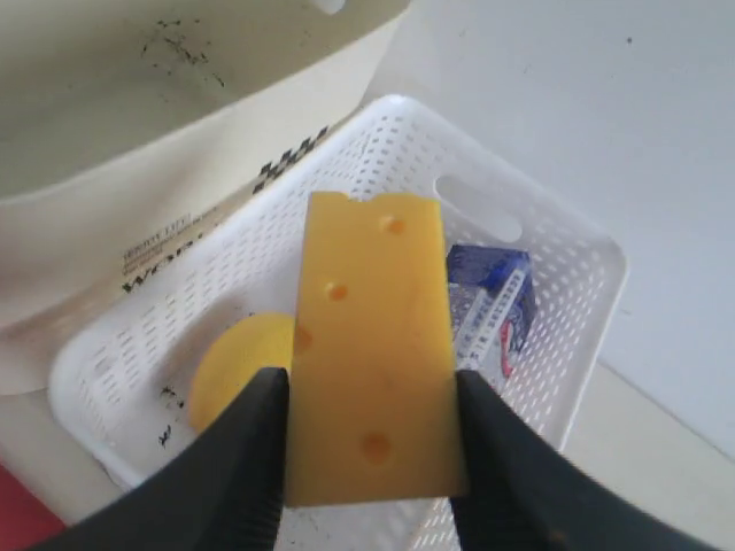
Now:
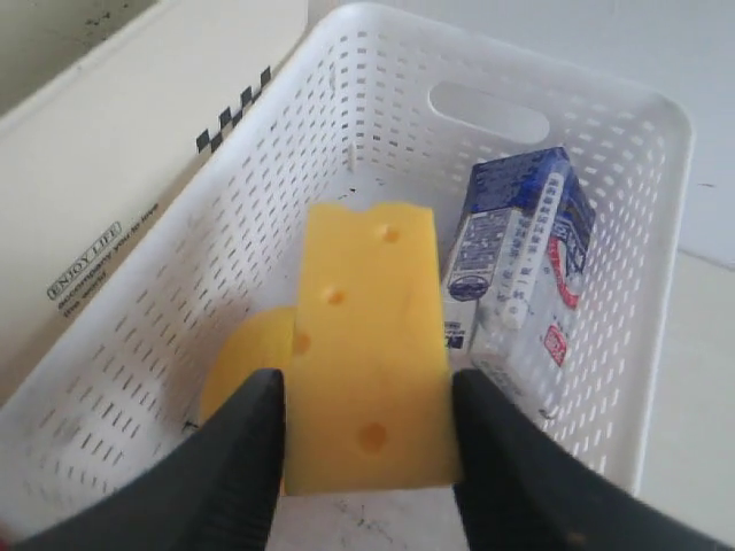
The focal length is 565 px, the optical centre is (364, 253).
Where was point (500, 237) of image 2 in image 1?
[467, 307]
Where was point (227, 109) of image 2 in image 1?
[290, 150]
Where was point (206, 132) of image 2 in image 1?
[270, 163]
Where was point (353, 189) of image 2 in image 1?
hidden
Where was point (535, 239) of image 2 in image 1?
[495, 317]
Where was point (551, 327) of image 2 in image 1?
hidden
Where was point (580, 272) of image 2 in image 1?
[518, 351]
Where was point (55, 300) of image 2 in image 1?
[126, 260]
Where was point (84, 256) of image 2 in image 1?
[158, 233]
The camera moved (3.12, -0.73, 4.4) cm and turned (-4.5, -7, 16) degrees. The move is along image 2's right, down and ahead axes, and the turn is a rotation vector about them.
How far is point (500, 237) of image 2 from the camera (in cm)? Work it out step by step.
In image 1: (467, 307)
Lens distortion: small
Corrected for the turn = (467, 307) rotated by (4.5, 7, -16) degrees = (544, 223)
Disparity in x = 544 - 500 = 44 px
Pixels from centre = 544 - 364 = 180 px
Depth = (focal length * move right - pixels from centre * move ahead) / disparity = (565 * 3.12 - 180 * 4.4) / 44 = (1762.8 - 792) / 44 = 970.8 / 44 = 22.1 cm
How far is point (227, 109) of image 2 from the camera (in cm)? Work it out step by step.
In image 1: (290, 150)
Lens distortion: small
Corrected for the turn = (290, 150) rotated by (4.5, 7, -16) degrees = (326, 120)
Disparity in x = 326 - 227 = 99 px
Pixels from centre = 326 - 364 = -38 px
Depth = (focal length * move right - pixels from centre * move ahead) / disparity = (565 * 3.12 - (-38) * 4.4) / 99 = (1762.8 - (-167.2)) / 99 = 1930 / 99 = 19.5 cm
